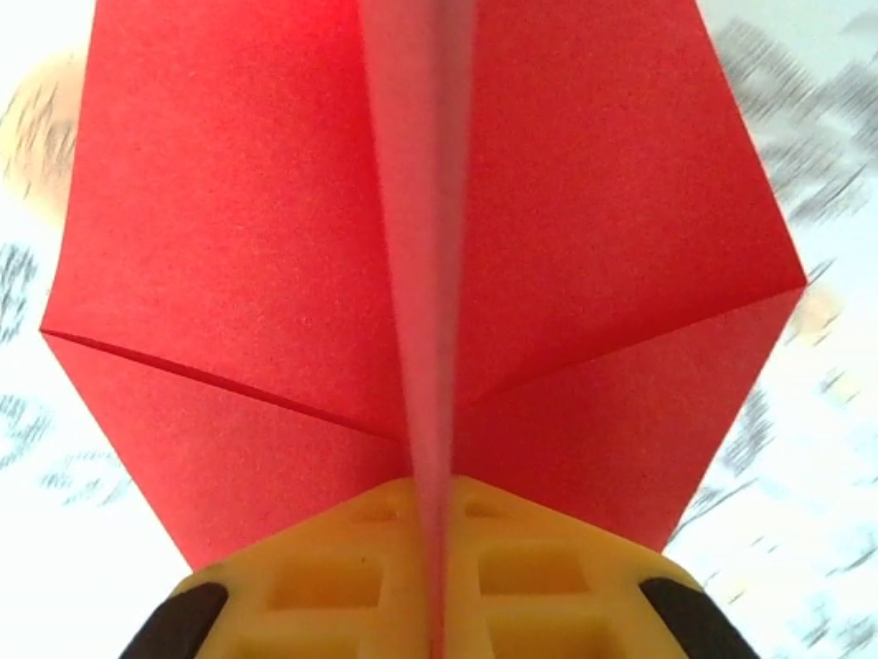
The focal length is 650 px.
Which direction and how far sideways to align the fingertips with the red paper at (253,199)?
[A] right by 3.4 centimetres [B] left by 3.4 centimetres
[B] left by 3.4 centimetres
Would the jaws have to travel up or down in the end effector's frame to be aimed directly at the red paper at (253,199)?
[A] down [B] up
[B] up
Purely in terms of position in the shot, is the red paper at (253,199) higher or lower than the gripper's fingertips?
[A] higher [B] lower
[A] higher
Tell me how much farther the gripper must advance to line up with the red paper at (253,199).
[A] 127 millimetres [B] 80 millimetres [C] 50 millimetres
[C] 50 millimetres
